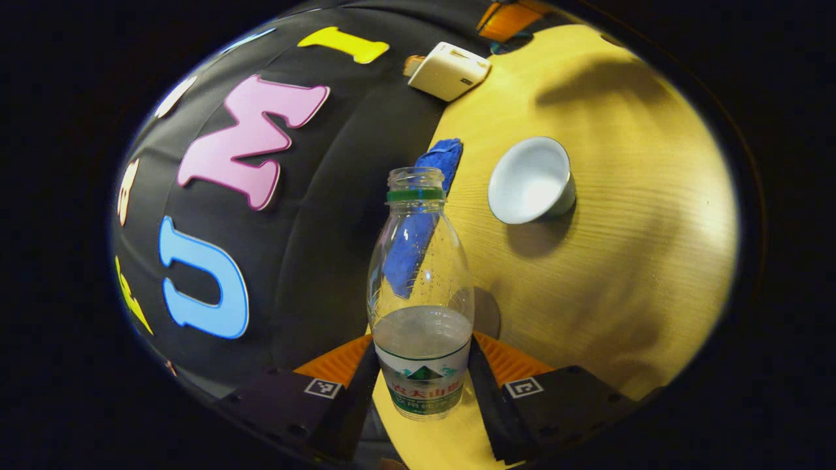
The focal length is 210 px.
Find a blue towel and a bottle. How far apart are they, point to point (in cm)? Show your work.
Blue towel: pixel (401, 263), depth ≈ 8.7 cm
Bottle: pixel (419, 301), depth ≈ 8.7 cm
Difference in the image plane ≈ 2.0 cm
Depth difference = 8.7 − 8.7 = 0.0 cm
Straight-line distance = √(difference in the image plane² + depth difference²) = √(2.0² + 0.0²) = 2.0 cm
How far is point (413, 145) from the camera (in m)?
0.451
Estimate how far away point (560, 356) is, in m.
0.101
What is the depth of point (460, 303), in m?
0.091
